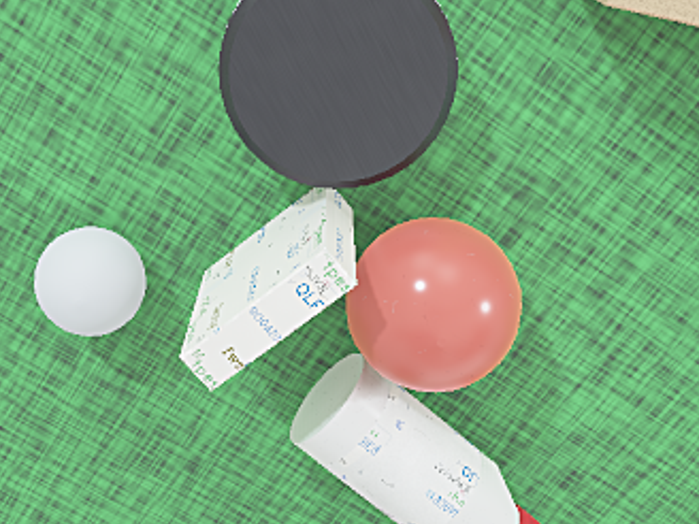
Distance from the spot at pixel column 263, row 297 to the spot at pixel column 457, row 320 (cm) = 7.0 centimeters
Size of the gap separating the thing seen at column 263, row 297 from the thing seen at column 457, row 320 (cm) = 0.8 centimeters
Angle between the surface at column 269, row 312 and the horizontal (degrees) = 1°
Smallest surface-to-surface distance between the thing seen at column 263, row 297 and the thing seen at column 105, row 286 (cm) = 2.1 centimeters
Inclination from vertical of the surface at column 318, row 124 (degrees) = 90°
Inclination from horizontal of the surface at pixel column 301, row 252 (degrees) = 89°
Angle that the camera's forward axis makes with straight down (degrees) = 21°
